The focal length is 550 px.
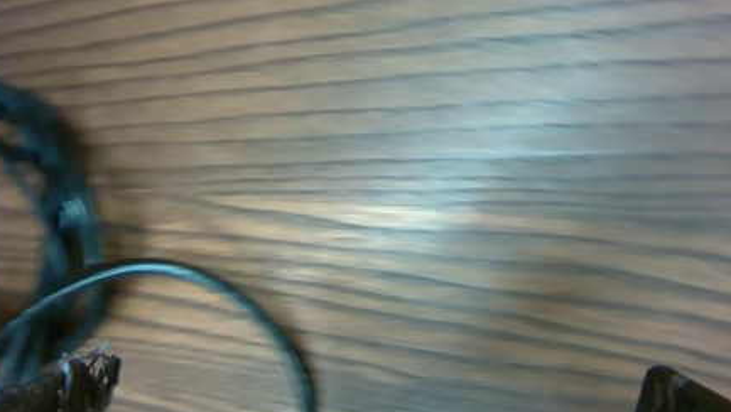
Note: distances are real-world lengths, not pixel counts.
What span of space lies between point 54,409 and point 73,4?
173mm

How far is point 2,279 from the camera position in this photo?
209 mm

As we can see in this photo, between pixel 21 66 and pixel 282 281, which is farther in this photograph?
pixel 21 66

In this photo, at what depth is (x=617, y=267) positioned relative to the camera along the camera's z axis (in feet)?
0.511

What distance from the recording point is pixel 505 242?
0.164 meters

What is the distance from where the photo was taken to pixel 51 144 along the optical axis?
0.193m

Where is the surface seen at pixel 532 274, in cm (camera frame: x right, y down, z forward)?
(5.0, 2.0, 16.2)

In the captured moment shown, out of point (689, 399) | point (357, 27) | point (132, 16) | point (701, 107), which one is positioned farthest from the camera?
point (132, 16)

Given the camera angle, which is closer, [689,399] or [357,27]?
[689,399]

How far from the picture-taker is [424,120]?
0.558 feet

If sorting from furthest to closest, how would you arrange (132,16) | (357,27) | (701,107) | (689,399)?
(132,16) → (357,27) → (701,107) → (689,399)

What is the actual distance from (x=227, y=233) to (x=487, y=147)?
90 millimetres

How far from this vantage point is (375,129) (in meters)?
0.174

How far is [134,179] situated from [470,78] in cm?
12.2

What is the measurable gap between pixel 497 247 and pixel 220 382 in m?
0.102

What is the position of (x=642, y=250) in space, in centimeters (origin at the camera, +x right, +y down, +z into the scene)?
(7.9, 1.3, 15.4)

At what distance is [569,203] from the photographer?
159 millimetres

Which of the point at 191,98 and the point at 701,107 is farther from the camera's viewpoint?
the point at 191,98

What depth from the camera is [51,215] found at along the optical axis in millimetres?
193

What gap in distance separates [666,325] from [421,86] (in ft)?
0.326

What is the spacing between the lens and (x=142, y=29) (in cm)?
19.6

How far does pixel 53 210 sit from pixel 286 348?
9.6 cm

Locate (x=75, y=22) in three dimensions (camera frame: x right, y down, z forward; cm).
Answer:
(-10.8, -6.8, 20.3)
